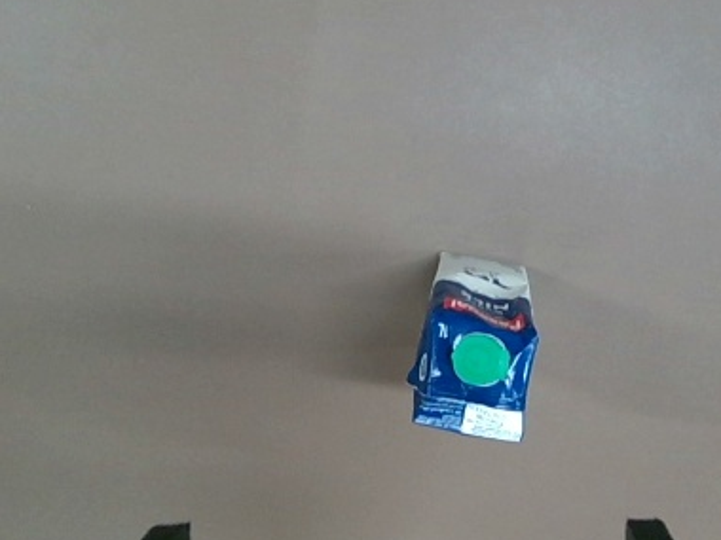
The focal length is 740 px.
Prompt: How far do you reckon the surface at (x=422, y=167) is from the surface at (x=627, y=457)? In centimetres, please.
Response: 32.0 centimetres.

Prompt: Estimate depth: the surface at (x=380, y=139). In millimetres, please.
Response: 624 millimetres.

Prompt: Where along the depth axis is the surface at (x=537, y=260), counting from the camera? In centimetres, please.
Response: 62.3 centimetres.

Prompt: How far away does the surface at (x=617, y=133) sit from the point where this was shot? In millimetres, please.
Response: 597 millimetres.

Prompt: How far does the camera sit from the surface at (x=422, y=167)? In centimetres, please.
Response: 62.4 centimetres.

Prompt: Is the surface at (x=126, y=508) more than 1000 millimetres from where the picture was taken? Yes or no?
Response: No.

